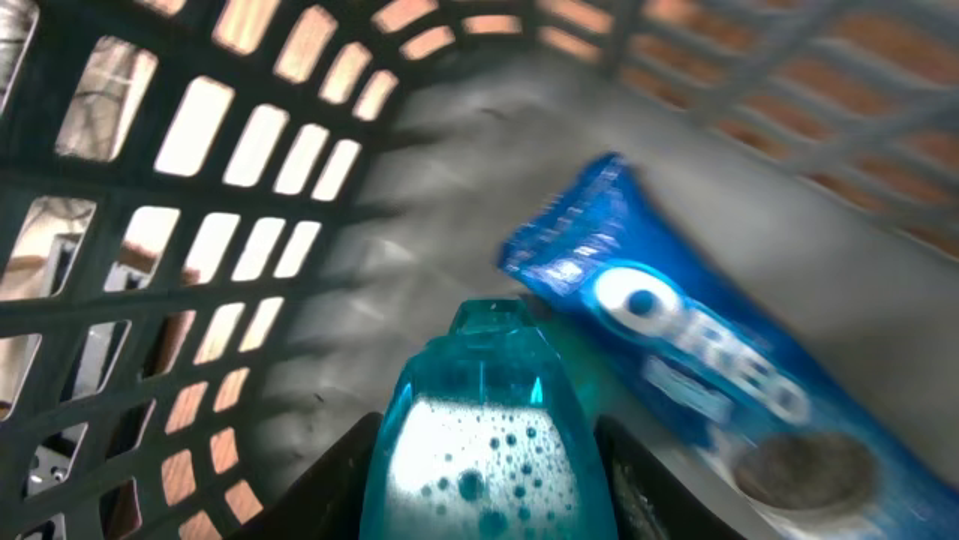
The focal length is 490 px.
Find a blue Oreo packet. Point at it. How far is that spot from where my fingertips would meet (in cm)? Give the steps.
Where the fingertips would meet: at (478, 443), depth ~ 9.5 cm
Blue Oreo packet: at (708, 360), depth ~ 17.4 cm
Forward = object depth - fingertip depth = 17.4 - 9.5 = 7.9 cm
Right of the fingertips ~ 8.2 cm
Down from the fingertips ~ -0.1 cm
Distance = sqrt(forward**2 + right**2 + down**2) = sqrt(7.9**2 + 8.2**2 + (-0.1)**2) = 11.4 cm
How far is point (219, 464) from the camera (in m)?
0.203
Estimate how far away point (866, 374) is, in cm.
18.8
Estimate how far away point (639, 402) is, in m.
0.199
